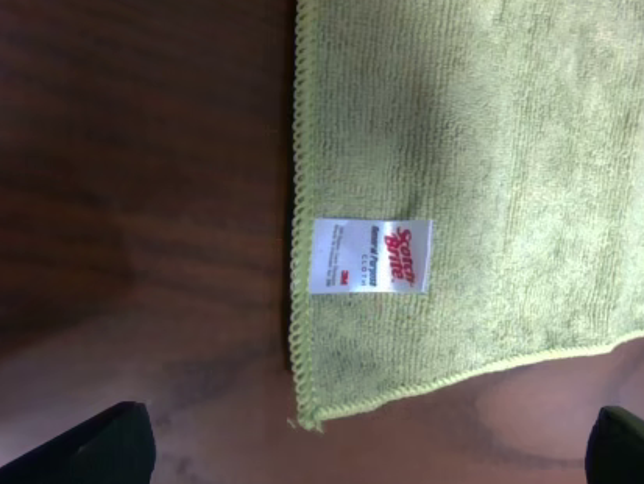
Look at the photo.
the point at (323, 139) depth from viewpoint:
5.3 inches
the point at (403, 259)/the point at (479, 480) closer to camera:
the point at (403, 259)
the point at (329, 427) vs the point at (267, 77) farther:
the point at (329, 427)
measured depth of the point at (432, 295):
6.1 inches
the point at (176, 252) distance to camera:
4.9 inches
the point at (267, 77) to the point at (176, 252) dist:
1.9 inches
